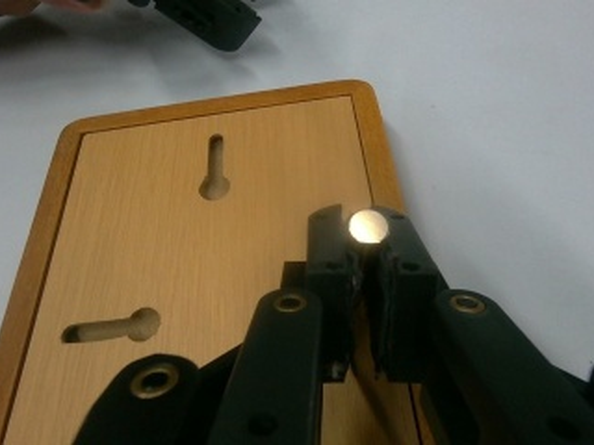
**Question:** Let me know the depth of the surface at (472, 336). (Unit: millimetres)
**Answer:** The surface at (472, 336) has a depth from the camera of 62 mm.

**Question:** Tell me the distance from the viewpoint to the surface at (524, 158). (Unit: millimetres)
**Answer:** The z-distance from the camera to the surface at (524, 158) is 149 mm.

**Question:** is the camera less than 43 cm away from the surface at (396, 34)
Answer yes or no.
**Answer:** yes

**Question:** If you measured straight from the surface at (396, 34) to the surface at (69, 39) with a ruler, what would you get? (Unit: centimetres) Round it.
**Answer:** The estimated distance from the surface at (69, 39) to the surface at (396, 34) is 18 cm.

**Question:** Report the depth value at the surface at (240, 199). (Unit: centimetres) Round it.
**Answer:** From where the picture was taken, the surface at (240, 199) is about 13 cm away.

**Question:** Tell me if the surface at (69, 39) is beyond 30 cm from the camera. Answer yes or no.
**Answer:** no

